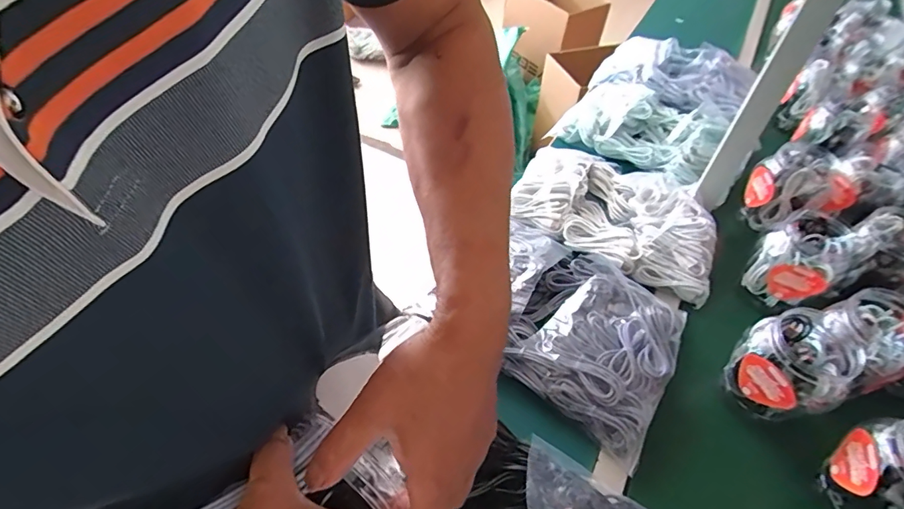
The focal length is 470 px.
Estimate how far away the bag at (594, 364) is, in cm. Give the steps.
Edges: (529, 302), (663, 394)
Real size: about 22.8 cm
Size in pixels = sqrt((663 - 529)^2 + (394 - 302)^2) = 163 px
Distance from the camera = focal length * real size / size in pixels = 470 * 22.8 / 163 = 65.7 cm
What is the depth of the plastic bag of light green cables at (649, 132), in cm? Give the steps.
Edges: (566, 111), (711, 158)
Real size: about 32.8 cm
Size in pixels = sqrt((711 - 566)^2 + (158 - 111)^2) = 152 px
Distance from the camera = focal length * real size / size in pixels = 470 * 32.8 / 152 = 101.4 cm
